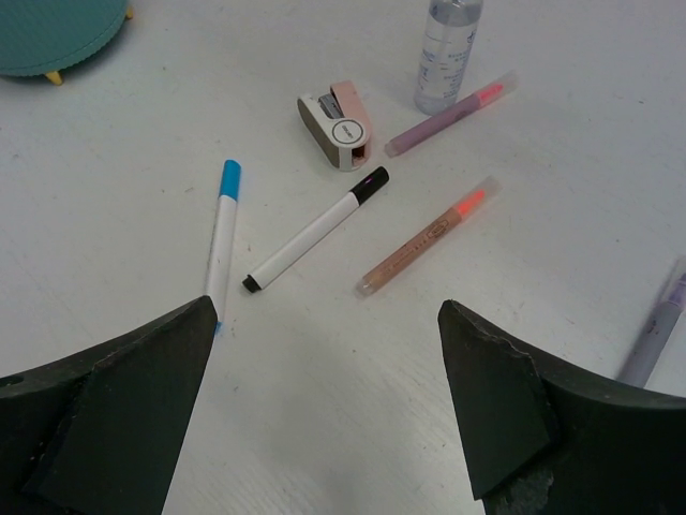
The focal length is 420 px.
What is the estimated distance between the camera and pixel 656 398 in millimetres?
68

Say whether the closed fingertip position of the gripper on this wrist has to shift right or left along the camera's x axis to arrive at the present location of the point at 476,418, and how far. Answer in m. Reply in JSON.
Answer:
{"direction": "right", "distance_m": 0.042}

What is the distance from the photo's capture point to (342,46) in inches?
13.73

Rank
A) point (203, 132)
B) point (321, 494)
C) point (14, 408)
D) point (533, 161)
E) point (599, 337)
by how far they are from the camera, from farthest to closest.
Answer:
point (203, 132) → point (533, 161) → point (599, 337) → point (321, 494) → point (14, 408)

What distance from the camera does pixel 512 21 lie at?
0.353 m

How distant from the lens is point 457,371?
129mm

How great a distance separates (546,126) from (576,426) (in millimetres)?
299

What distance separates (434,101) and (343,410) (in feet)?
0.729

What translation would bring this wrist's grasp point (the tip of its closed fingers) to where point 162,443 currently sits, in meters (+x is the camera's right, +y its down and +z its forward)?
(-0.041, 0.030, -0.041)

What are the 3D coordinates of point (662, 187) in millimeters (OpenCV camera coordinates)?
(220, -53, 285)

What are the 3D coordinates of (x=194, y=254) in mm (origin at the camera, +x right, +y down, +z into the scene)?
(-99, -6, 278)

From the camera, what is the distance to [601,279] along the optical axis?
26.1cm

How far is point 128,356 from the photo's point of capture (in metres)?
0.092

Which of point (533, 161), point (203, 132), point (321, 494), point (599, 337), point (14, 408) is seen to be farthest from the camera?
point (203, 132)

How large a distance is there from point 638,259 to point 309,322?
213 mm

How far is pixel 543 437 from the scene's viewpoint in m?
0.074

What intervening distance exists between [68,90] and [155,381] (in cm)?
34.4

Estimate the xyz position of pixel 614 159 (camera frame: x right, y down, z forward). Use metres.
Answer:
(0.193, -0.074, 0.296)

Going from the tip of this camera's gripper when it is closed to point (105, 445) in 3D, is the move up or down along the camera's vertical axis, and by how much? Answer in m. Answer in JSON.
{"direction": "down", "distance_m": 0.019}

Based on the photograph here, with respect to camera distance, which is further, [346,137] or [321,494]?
[346,137]

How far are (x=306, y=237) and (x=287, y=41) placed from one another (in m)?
0.190

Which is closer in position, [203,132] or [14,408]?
[14,408]

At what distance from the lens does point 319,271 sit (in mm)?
270

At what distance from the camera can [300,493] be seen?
0.220 meters

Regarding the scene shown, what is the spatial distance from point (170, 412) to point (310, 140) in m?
0.239

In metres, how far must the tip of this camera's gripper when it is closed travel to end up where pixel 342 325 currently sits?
0.108
